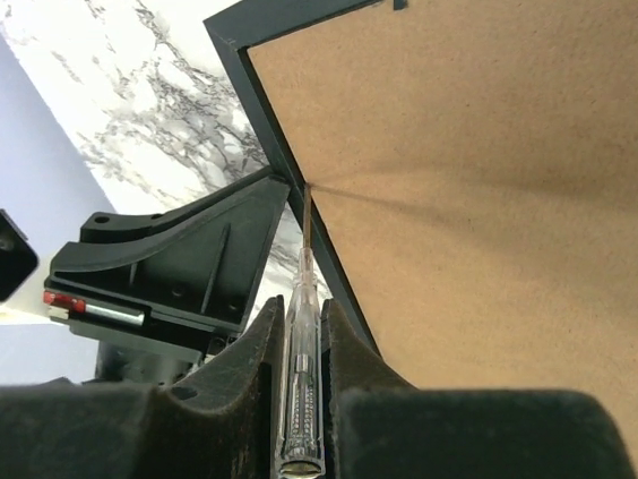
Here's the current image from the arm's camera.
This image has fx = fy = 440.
The spot at (x=523, y=79) and the spot at (x=136, y=324) differ in depth, and the closer of them is the spot at (x=523, y=79).
The spot at (x=52, y=54) and the spot at (x=634, y=411) differ in depth, and the closer of them is the spot at (x=634, y=411).
The spot at (x=420, y=118) and the spot at (x=1, y=44) differ in depth, and the closer of them is the spot at (x=420, y=118).
From where the picture was taken, the spot at (x=224, y=154) is about 28.0 centimetres away.
The segment joining the spot at (x=420, y=118) and the spot at (x=523, y=79) has a length of 3.7 centimetres.
Straight-line distance, the spot at (x=634, y=411) to the spot at (x=1, y=44): 62.8 centimetres.
